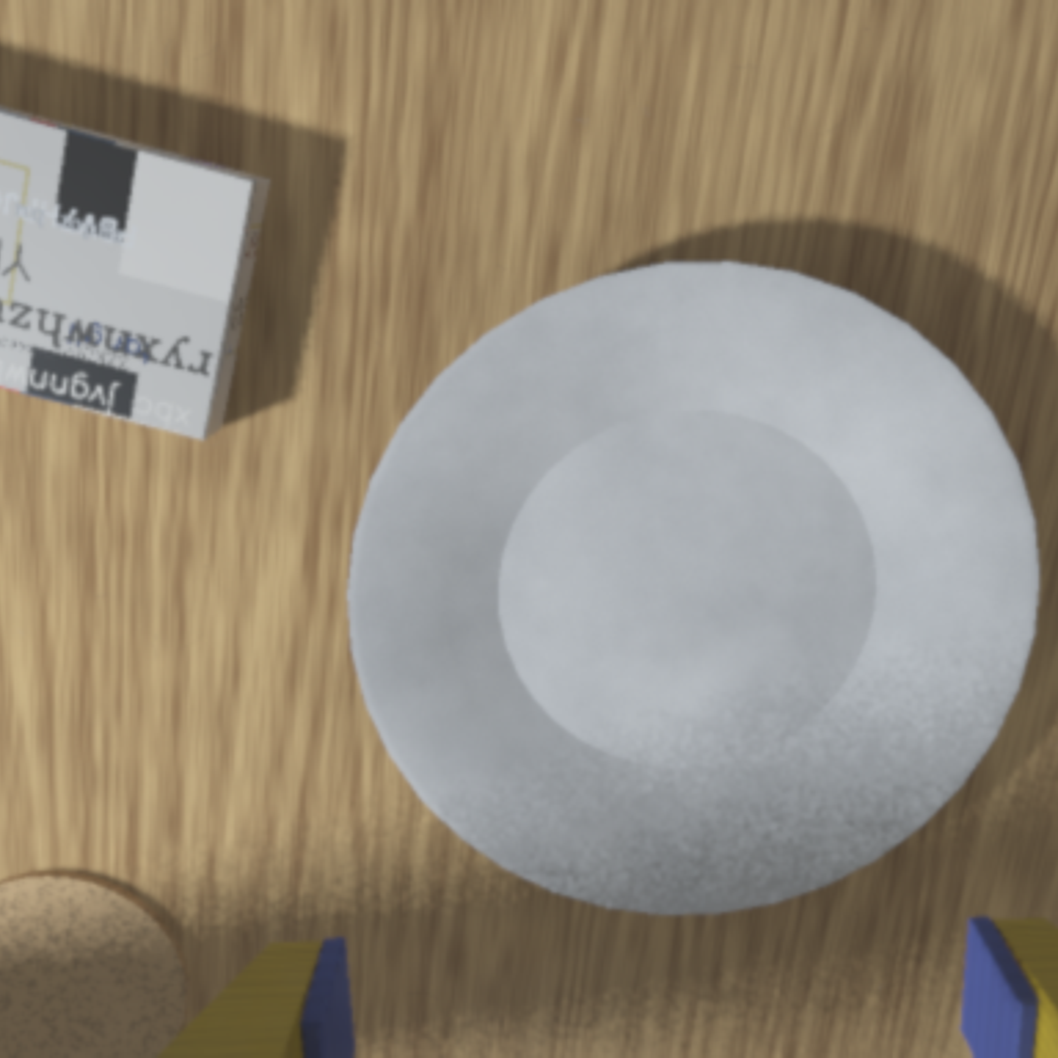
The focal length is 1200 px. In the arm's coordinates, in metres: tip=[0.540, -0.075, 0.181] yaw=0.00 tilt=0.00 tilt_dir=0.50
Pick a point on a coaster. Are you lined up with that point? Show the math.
Coaster: pixel (61, 971)
Going straight down, the gripper lands at: (585, 477)
Gap right in the image ≈ -0.190 m
Gap up in the image ≈ -0.175 m
Image right, in the arm's axes = (cos(yaw), sin(yaw)) = (cos(0.00), sin(0.00)) = (1.000, 0.000)
Image up, in the arm's axes = (-sin(yaw), cos(yaw)) = (0.000, 1.000)
Move = gap right × image right + gap up × image up = -0.190 × (1.000, 0.000) + (-0.175) × (0.000, 1.000) = (-0.190, -0.175) m
Goal = tip + move = (0.540, -0.075) + (-0.190, -0.175) = (0.350, -0.250) m
Length of the move = √((-0.190)² + (-0.175)²) = 0.258 m
Lined up (within 0.02 m)? 0.258 ≥ 0.02, so no
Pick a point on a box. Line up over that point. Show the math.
Box: pixel (48, 257)
Going straight down, the gripper lands at: (585, 477)
Gap right in the image ≈ -0.153 m
Gap up in the image ≈ 0.073 m
Image right, in the arm's axes = (cos(yaw), sin(yaw)) = (cos(0.00), sin(0.00)) = (1.000, 0.000)
Image up, in the arm's axes = (-sin(yaw), cos(yaw)) = (0.000, 1.000)
Move = gap right × image right + gap up × image up = -0.153 × (1.000, 0.000) + 0.073 × (0.000, 1.000) = (-0.153, 0.073) m
Goal = tip + move = (0.540, -0.075) + (-0.153, 0.073) = (0.387, -0.002) m
Length of the move = √((-0.153)² + 0.073²) = 0.170 m
Already lined up (within 0.02 m)? 0.170 ≥ 0.02, so no
